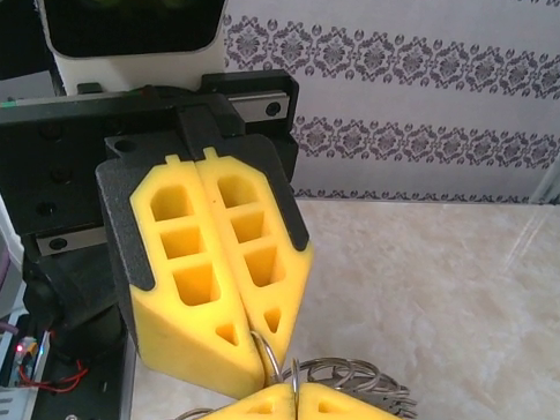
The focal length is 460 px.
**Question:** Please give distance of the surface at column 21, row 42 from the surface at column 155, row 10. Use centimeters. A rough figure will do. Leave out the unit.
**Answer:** 14

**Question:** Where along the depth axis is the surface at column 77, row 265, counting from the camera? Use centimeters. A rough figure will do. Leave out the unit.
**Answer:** 36

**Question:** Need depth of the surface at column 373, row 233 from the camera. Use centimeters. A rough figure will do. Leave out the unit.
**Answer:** 66

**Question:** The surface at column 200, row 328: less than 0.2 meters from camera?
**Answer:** Yep.

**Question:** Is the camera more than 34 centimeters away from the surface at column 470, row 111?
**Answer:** Yep.

